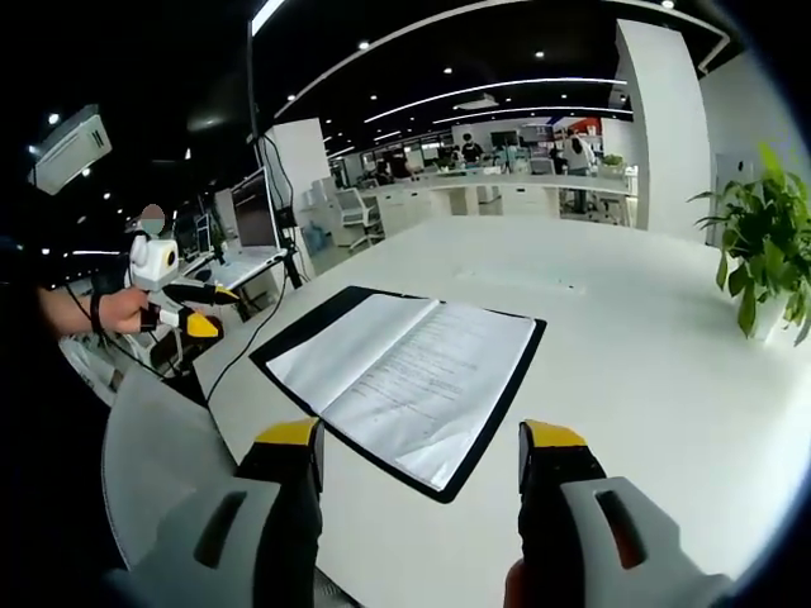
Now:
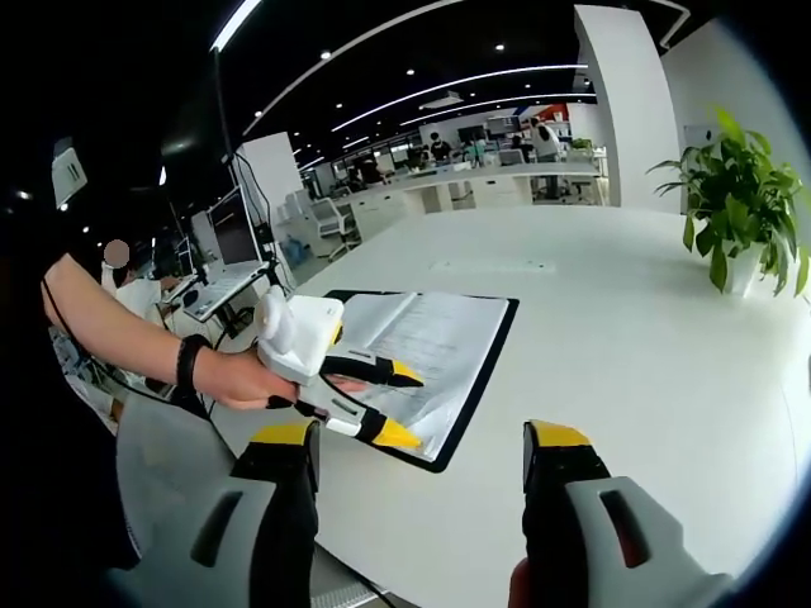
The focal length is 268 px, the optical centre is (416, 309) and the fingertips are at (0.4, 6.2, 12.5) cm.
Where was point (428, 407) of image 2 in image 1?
[442, 431]
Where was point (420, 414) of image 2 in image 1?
[432, 438]
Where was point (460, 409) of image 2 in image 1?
[476, 437]
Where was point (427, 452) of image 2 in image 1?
[436, 480]
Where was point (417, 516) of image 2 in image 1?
[419, 543]
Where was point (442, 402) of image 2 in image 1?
[458, 426]
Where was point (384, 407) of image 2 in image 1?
[395, 424]
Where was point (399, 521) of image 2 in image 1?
[399, 546]
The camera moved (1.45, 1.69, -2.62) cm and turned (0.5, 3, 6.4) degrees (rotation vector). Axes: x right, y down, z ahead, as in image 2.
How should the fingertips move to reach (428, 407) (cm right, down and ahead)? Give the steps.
Same point in image 1: (442, 431)
Lens distortion: too large to triangulate
Estimated depth ≈ 28.8 cm
Right of the camera ≈ 1.4 cm
Down from the camera ≈ 11.0 cm
Offset = (right, down, depth) - fingertips = (1.4, 11.0, 28.8) - (0.4, 6.2, 12.5) = (1.0, 4.8, 16.3) cm
Would closing now pinch that exact spot? no
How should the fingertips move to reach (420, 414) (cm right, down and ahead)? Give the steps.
Same point in image 1: (432, 438)
Lens distortion: too large to triangulate
Estimated depth ≈ 28.1 cm
Right of the camera ≈ 0.4 cm
Down from the camera ≈ 11.7 cm
Offset = (right, down, depth) - fingertips = (0.4, 11.7, 28.1) - (0.4, 6.2, 12.5) = (0.0, 5.5, 15.6) cm
Would closing now pinch that exact spot? no
